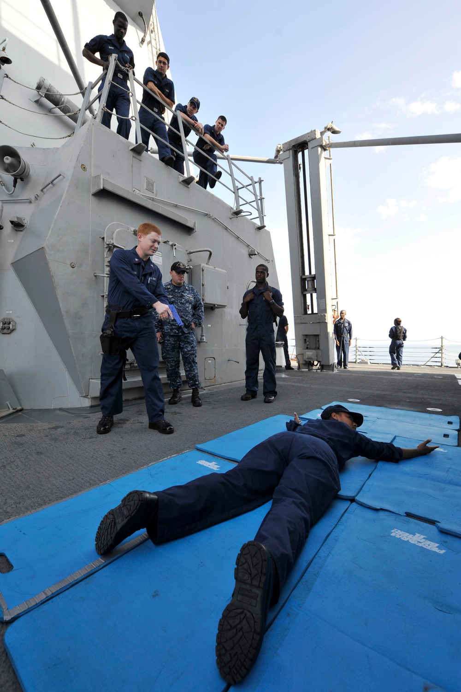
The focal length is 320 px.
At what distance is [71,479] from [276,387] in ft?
11.4

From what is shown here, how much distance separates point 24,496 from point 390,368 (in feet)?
33.9

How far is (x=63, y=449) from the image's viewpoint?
223 cm

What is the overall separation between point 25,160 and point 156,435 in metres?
3.48

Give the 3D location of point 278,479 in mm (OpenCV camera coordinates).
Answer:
(224, 619, 1481)

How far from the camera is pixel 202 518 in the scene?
1.29 meters

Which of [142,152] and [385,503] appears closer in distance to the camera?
[385,503]

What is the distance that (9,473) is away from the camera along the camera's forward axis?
5.97 ft

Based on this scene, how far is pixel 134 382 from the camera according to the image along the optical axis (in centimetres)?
380

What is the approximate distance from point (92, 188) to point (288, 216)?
5157 millimetres

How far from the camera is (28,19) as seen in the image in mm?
5082

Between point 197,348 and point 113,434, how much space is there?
2.48 metres

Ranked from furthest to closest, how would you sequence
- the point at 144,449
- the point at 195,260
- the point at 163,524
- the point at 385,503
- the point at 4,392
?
the point at 195,260 → the point at 4,392 → the point at 144,449 → the point at 385,503 → the point at 163,524

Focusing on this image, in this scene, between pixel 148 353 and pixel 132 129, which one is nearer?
pixel 148 353

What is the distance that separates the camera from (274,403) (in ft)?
12.8

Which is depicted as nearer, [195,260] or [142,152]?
[142,152]

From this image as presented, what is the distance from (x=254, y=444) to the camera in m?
2.33

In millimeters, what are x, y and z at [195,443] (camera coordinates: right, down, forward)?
(-260, 731, 2387)

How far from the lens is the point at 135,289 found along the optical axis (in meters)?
2.56

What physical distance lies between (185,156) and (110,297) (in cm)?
306

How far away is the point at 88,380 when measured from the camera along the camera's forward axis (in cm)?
336

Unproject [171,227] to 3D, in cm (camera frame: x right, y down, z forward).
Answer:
(-85, -171, 458)

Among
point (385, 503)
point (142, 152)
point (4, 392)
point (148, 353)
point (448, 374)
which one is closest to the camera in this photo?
point (385, 503)
